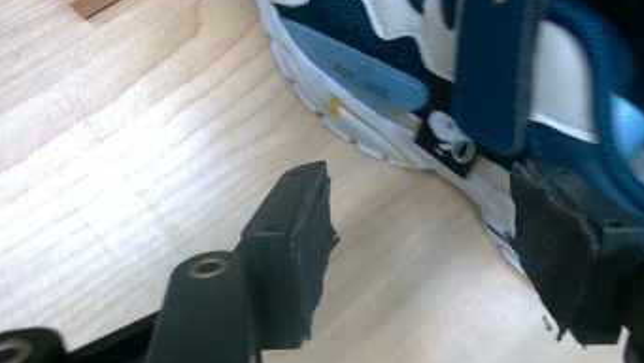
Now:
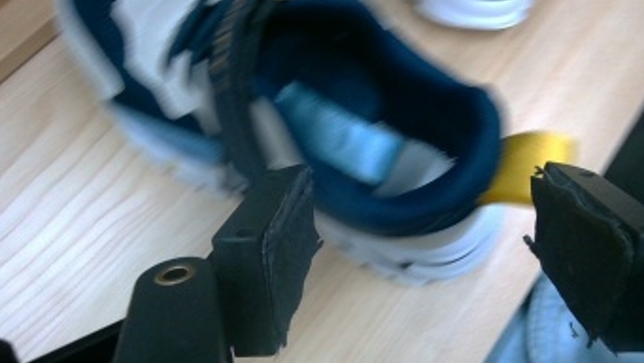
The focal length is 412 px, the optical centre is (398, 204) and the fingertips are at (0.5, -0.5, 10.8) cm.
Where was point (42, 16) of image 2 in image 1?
out of view
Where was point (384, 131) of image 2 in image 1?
[638, 111]
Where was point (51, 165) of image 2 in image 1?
[195, 78]
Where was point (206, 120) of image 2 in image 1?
[434, 48]
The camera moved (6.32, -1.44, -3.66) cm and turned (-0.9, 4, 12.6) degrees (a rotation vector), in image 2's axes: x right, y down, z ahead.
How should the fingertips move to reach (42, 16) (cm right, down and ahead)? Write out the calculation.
Match in image 1: out of view, so can't triangulate
Estimated depth ≈ 20.3 cm
Right of the camera ≈ -17.7 cm
Down from the camera ≈ -9.4 cm
From the fingertips = (right, down, depth) - fingertips = (-17.7, -9.4, 20.3) - (0.5, -0.5, 10.8) = (-18.2, -8.9, 9.5) cm
Would the fingertips close on that exact spot? no
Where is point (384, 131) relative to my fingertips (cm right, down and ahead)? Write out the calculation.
Match in image 1: (638, 111)
Lens distortion: small
Corrected for the turn = (638, 111) rotated by (0.9, -4, -12.6) degrees = (577, 62)
Disparity in x = 577 - 384 = 193 px
Pixels from centre = 577 - 398 = 179 px
Depth = (focal length · move right - pixels from centre · move ahead) / disparity = (412 · 6.32 - 179 · (-3.66)) / 193 = (2603.84 - (-655.14)) / 193 = 3258.98 / 193 = 16.9 cm
Right of the camera = (x - centre x) · depth / focal length = (384 - 398) · 16.9 / 412 = -0.6 cm
Down from the camera = (y - centre y) · depth / focal length = (131 - 204) · 16.9 / 412 = -3.0 cm
From the fingertips = (right, down, depth) - fingertips = (-0.6, -3.0, 16.9) - (0.5, -0.5, 10.8) = (-1.1, -2.5, 6.1) cm
Would the fingertips close on that exact spot? no
